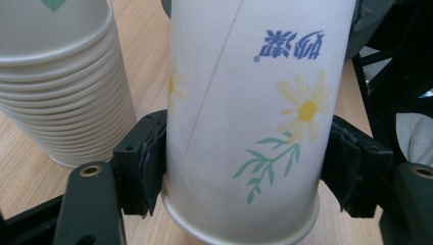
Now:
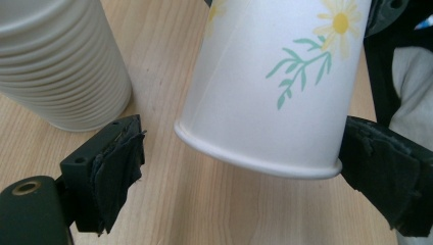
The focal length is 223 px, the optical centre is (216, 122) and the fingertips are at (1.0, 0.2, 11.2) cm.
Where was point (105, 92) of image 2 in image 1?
[110, 129]
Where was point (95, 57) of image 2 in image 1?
[105, 95]
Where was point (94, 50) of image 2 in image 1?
[105, 88]
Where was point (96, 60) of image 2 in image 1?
[106, 98]
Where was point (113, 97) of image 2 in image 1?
[117, 136]
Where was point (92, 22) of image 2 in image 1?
[106, 66]
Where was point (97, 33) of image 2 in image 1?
[110, 75]
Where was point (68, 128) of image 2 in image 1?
[66, 163]
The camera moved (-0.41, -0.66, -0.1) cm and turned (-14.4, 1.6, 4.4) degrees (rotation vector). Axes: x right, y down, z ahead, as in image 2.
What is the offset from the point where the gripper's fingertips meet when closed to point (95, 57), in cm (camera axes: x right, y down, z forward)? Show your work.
Match in image 1: (105, 95)
Lens distortion: small
With the camera's turn undone = (105, 95) rotated by (14.4, -1.6, -4.4) degrees = (86, 44)
Disparity in y = 44 − 57 = -13 px
Pixels from centre = 44 − 122 = -78 px
Depth = (focal length × move down − pixels from centre × move ahead) ÷ disparity = (223 × (-0.66) − (-78) × (-0.1)) ÷ (-13) = (-147.18 − 7.8) ÷ (-13) = -154.98 ÷ (-13) = 11.9 cm
Right of the camera = (x − centre x) × depth ÷ focal length = (95 − 216) × 11.9 ÷ 223 = -6.5 cm
Down from the camera = (y − centre y) × depth ÷ focal length = (57 − 122) × 11.9 ÷ 223 = -3.5 cm
Offset = (right, down, depth) − fingertips = (-6.5, -3.5, 11.9) − (1.0, 0.2, 11.2) = (-7.5, -3.7, 0.7) cm
Is that point where the fingertips would close? no
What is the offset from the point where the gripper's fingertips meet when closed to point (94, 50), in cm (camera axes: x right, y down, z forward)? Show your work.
Match in image 1: (105, 88)
Lens distortion: small
With the camera's turn undone = (105, 88) rotated by (14.4, -1.6, -4.4) degrees = (84, 36)
Disparity in y = 36 − 50 = -14 px
Pixels from centre = 36 − 122 = -86 px
Depth = (focal length × move down − pixels from centre × move ahead) ÷ disparity = (223 × (-0.66) − (-86) × (-0.1)) ÷ (-14) = (-147.18 − 8.6) ÷ (-14) = -155.78 ÷ (-14) = 11.1 cm
Right of the camera = (x − centre x) × depth ÷ focal length = (94 − 216) × 11.1 ÷ 223 = -6.1 cm
Down from the camera = (y − centre y) × depth ÷ focal length = (50 − 122) × 11.1 ÷ 223 = -3.6 cm
Offset = (right, down, depth) − fingertips = (-6.1, -3.6, 11.1) − (1.0, 0.2, 11.2) = (-7.1, -3.8, -0.1) cm
Is that point where the fingertips would close? no
